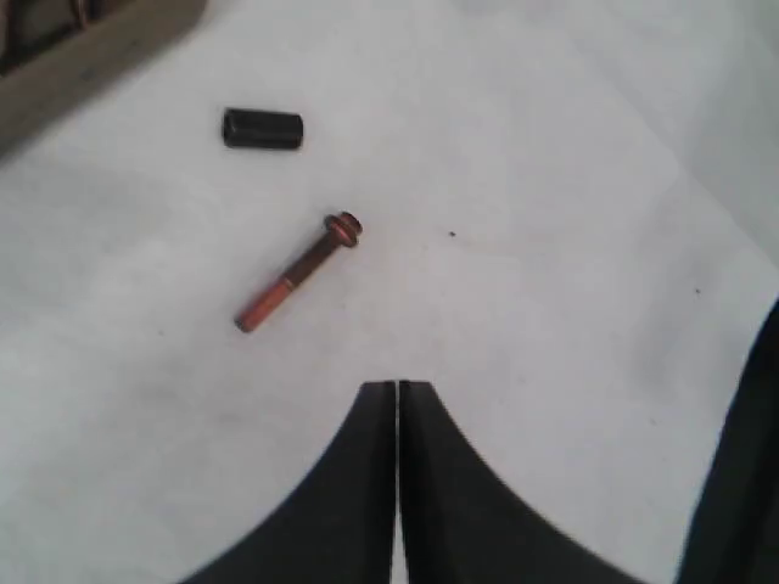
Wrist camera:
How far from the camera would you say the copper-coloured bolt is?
29cm.
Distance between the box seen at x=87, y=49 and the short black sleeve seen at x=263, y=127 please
9cm.
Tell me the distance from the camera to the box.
22cm.
